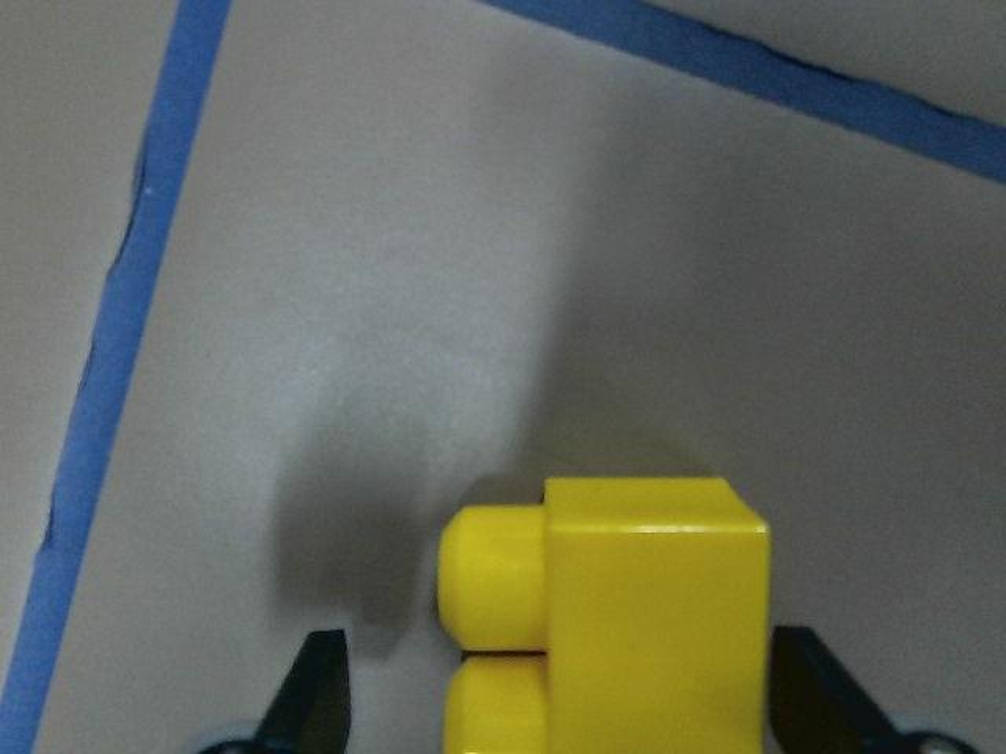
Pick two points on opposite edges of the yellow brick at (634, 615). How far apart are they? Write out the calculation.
Actual size: about 5.8 cm
Endpoints: (439, 615), (767, 615)
Size in pixels = 767 - 439 = 328 px
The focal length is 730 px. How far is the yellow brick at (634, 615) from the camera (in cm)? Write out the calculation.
Depth = focal length * actual size / size in pixels = 730 * 5.8 / 328 = 12.9 cm
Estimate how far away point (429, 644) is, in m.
0.160
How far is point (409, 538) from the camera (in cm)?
15.7
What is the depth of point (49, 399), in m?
0.154
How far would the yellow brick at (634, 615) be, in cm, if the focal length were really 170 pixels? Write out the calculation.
Depth = focal length * actual size / size in pixels = 170 * 5.8 / 328 = 3.0 cm
